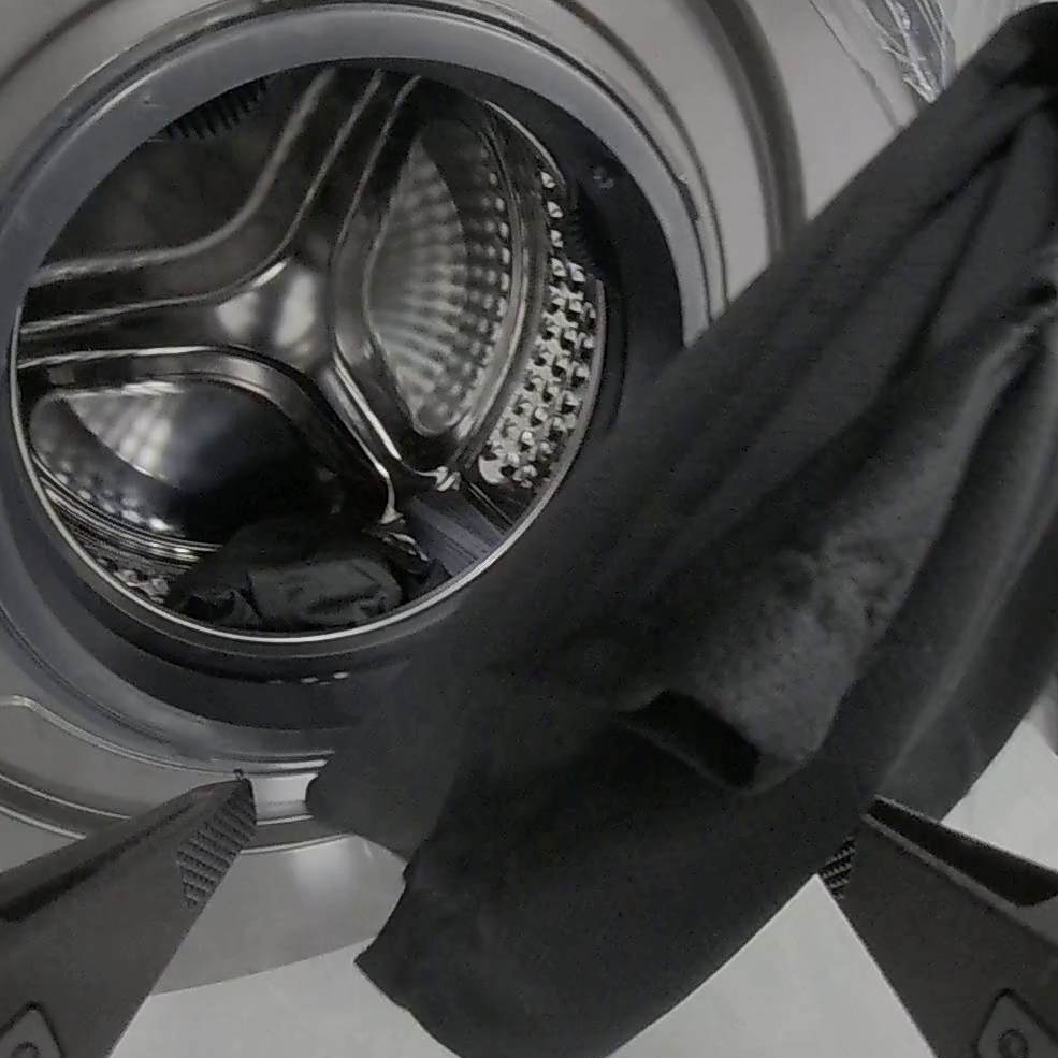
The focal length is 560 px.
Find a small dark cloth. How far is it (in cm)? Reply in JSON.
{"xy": [288, 571], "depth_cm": 33.3}
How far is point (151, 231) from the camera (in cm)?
33.5
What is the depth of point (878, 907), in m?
0.062
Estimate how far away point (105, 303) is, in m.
0.343
